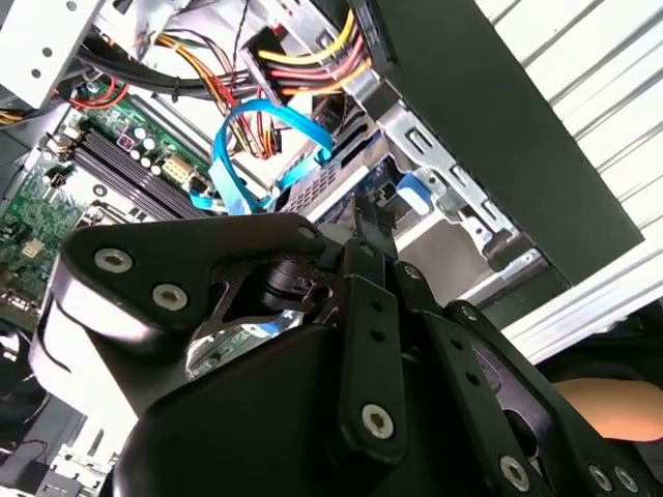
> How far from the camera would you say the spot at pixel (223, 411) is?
61 mm
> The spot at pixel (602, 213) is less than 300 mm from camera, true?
yes
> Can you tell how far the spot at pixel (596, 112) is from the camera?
322 mm
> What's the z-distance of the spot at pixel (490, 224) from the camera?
180 mm
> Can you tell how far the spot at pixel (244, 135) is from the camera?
253 mm
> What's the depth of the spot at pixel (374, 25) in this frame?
117 mm
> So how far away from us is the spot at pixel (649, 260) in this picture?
396 mm
